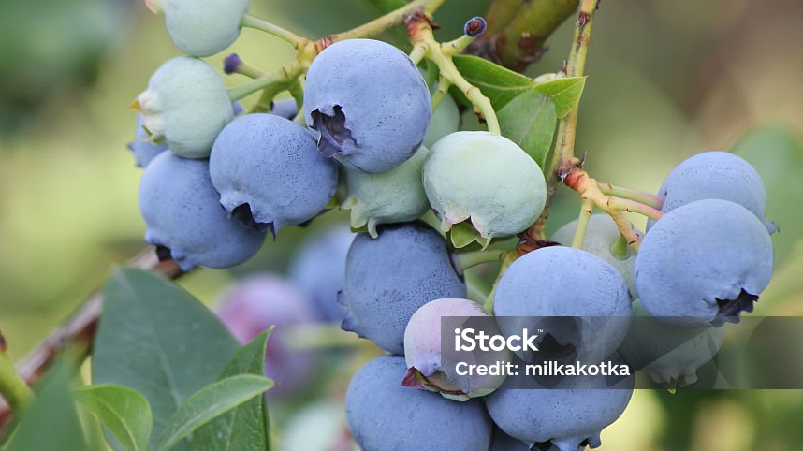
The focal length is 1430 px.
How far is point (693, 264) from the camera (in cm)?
14.4
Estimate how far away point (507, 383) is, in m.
0.153
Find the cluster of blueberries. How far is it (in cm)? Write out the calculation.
Location: (415, 254)
Opposite edges: (141, 106), (697, 365)
Span in the image = √((697 − 141)² + (365 − 106)²) = 613 px
True span ≈ 6.7 cm
Distance = focal length × true span ÷ span in the image = 1430 × 6.7 ÷ 613 = 15.6 cm
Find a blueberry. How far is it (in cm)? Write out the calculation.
Location: (559, 410)
Opposite edges: (490, 414), (626, 404)
Span in the image = √((626 − 490)² + (414 − 404)²) = 136 px
True span ≈ 1.4 cm
Distance = focal length × true span ÷ span in the image = 1430 × 1.4 ÷ 136 = 14.7 cm
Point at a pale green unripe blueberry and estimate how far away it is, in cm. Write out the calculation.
Location: (483, 183)
Opposite edges: (427, 160), (543, 209)
Span in the image = √((543 − 427)² + (209 − 160)²) = 126 px
True span ≈ 1.3 cm
Distance = focal length × true span ÷ span in the image = 1430 × 1.3 ÷ 126 = 14.8 cm
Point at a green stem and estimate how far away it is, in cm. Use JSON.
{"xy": [273, 30], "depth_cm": 17.1}
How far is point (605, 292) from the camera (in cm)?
14.6
